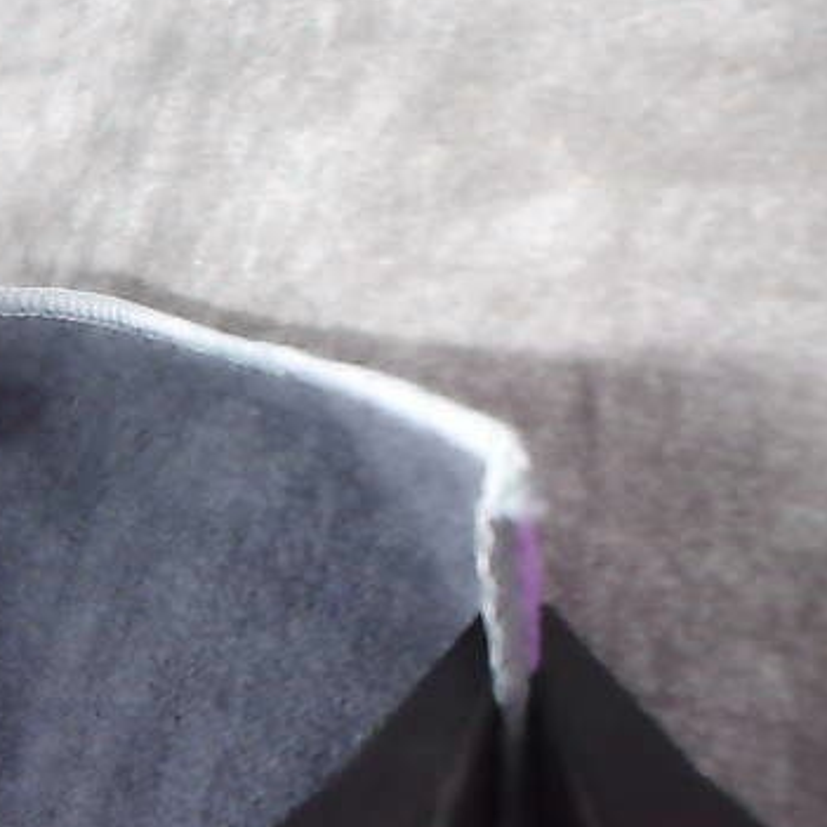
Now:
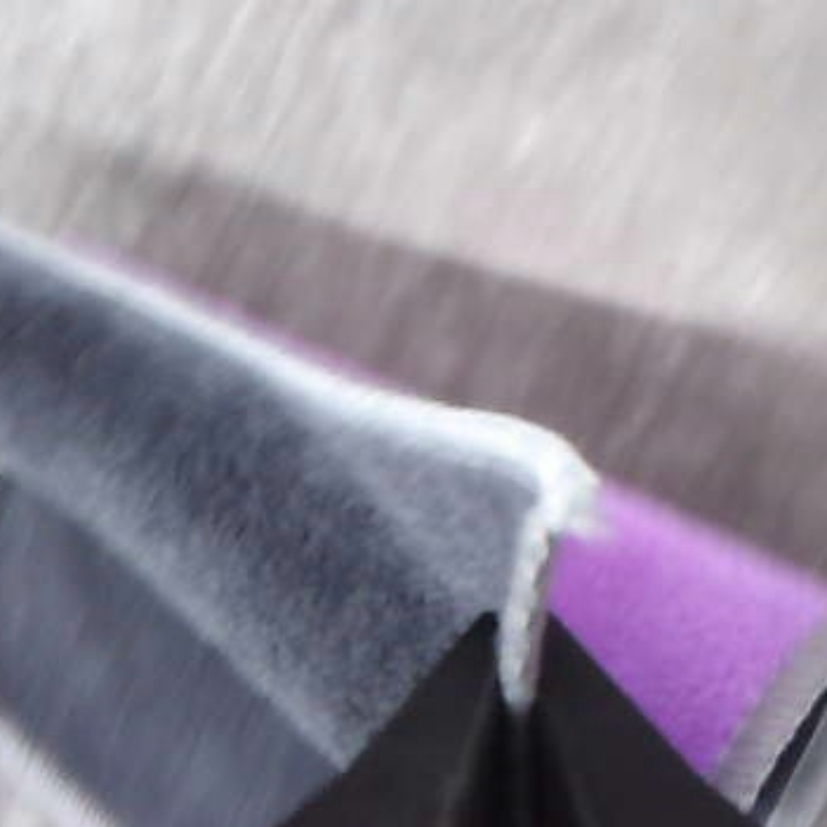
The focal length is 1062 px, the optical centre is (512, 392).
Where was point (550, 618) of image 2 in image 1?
on the gripper
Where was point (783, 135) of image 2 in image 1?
hidden
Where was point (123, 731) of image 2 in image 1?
out of view
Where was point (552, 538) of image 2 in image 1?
moved
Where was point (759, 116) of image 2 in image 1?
hidden
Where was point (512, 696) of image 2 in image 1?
on the gripper
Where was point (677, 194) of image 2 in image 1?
out of view
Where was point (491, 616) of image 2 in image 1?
on the gripper
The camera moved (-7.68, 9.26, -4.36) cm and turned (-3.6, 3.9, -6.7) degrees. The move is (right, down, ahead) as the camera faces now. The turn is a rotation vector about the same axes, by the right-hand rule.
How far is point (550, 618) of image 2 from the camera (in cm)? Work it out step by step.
Match in image 1: it moves with the camera, so can't triangulate
Estimated depth ~ 12.1 cm
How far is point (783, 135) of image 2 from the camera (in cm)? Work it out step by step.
Match in image 1: hidden, so can't triangulate
Estimated depth ~ 19.6 cm
